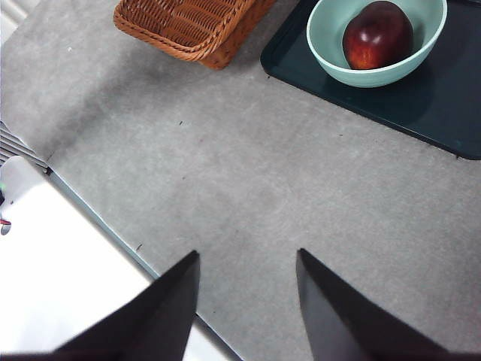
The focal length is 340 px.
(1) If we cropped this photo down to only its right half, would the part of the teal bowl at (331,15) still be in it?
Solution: yes
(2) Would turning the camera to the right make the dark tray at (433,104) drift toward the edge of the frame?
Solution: no
